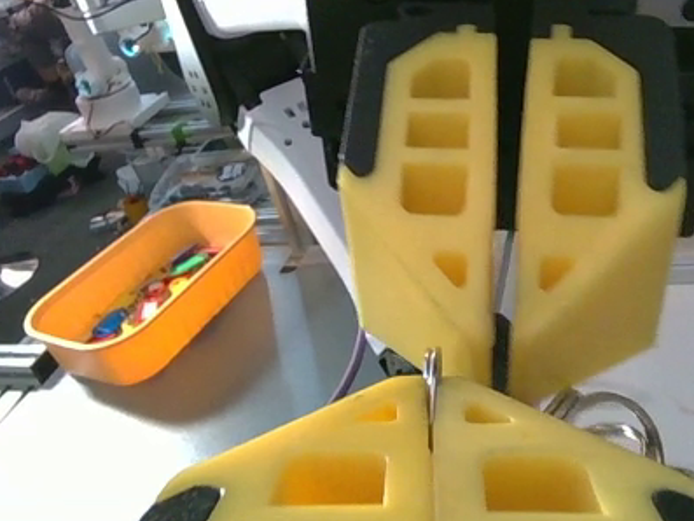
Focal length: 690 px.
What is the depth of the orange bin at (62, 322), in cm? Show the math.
True span ≈ 24.5 cm
Opposite edges: (61, 365), (255, 216)
Apparent span = √((255 − 61)² + (365 − 216)²) = 245 px
Depth = focal length × true span / apparent span = 690 × 24.5 / 245 = 69.0 cm
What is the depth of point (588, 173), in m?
0.11
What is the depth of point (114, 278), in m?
0.78
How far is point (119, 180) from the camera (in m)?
2.96
